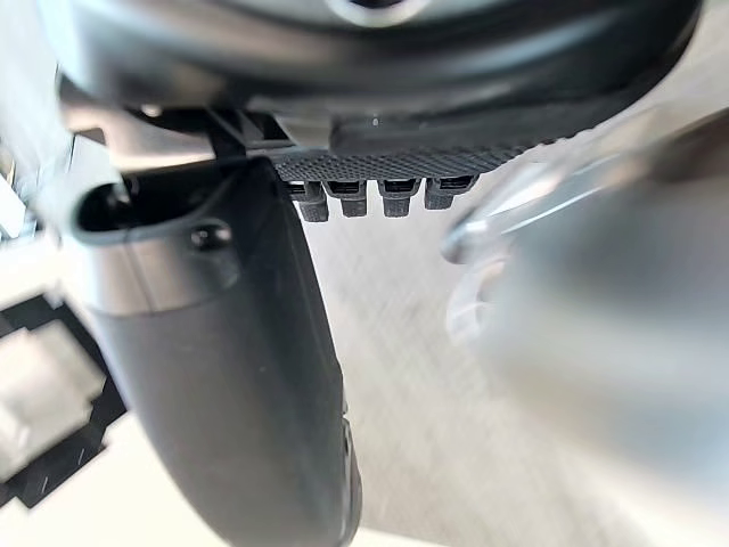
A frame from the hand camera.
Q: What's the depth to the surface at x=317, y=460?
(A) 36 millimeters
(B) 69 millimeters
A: (B) 69 millimeters
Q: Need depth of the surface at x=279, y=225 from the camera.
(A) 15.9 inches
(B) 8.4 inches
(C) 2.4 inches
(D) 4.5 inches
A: (C) 2.4 inches
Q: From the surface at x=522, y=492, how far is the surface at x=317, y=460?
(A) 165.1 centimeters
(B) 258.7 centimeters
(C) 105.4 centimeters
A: (C) 105.4 centimeters
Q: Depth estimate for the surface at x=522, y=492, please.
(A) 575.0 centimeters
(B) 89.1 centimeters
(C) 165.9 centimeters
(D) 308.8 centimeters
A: (B) 89.1 centimeters
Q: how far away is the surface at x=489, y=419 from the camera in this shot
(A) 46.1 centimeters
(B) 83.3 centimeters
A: (B) 83.3 centimeters
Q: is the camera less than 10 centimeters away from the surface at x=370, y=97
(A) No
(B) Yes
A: (B) Yes
